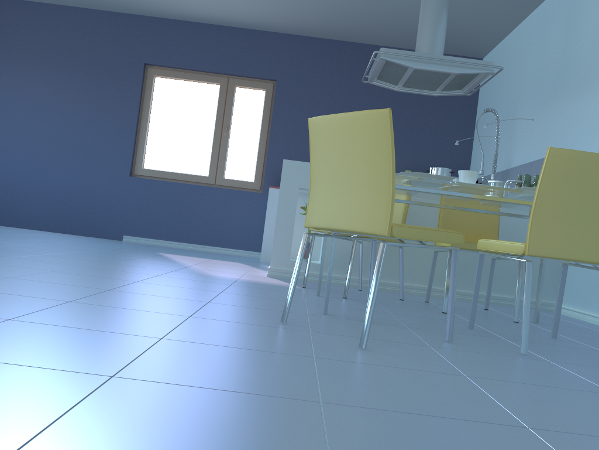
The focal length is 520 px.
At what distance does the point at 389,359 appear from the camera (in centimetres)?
140

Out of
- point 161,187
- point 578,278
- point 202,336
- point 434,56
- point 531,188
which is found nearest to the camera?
point 202,336

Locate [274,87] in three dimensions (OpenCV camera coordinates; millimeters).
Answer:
(-284, -1533, 5798)

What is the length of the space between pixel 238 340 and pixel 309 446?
2.22 ft

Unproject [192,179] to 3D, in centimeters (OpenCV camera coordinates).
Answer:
(-119, -50, 575)

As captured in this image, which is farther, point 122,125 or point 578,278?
point 122,125

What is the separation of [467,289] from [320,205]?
2138mm

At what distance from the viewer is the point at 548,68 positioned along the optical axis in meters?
4.10

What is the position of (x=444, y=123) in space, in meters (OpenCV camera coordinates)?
(1.60, -1.12, 5.74)

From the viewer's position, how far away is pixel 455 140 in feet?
18.8

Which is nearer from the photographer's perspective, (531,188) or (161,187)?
(531,188)

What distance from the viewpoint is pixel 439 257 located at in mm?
3512

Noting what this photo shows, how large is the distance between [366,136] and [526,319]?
83cm

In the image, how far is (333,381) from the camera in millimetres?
1113

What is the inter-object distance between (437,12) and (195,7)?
2718 millimetres

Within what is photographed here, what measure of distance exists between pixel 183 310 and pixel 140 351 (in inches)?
23.7

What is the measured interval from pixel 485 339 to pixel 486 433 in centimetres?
112

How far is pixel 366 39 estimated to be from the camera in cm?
563

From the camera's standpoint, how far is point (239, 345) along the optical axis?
1.35 meters

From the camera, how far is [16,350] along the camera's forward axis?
1050mm

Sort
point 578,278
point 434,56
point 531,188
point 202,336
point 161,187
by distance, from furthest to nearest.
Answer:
point 161,187 → point 434,56 → point 578,278 → point 531,188 → point 202,336

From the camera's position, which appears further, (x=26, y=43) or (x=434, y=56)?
(x=26, y=43)

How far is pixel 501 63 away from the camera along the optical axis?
5.17 meters
